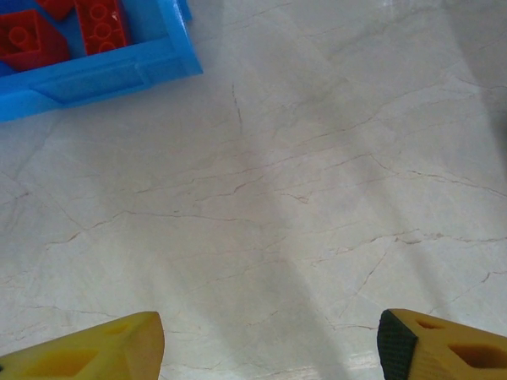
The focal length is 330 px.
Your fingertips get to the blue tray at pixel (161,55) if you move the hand 2.8 inches left, 2.5 inches up and 6.8 inches forward.
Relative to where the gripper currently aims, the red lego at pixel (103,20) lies 5.0 inches left and 3.4 inches up.
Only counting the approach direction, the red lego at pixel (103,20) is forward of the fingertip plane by 8.8 inches.
